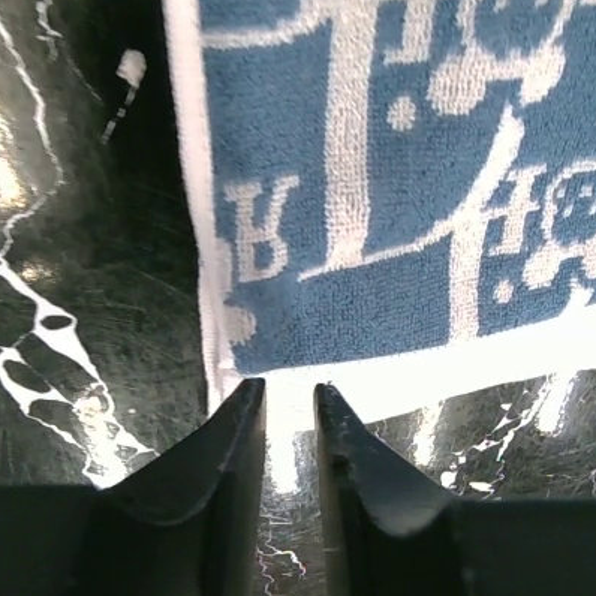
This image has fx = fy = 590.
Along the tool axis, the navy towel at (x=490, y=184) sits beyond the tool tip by 4.0 centimetres.
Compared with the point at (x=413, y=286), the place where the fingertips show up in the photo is lower.
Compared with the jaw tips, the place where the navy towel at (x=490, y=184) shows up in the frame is higher.
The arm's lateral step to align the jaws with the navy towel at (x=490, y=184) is 5.0 centimetres right.
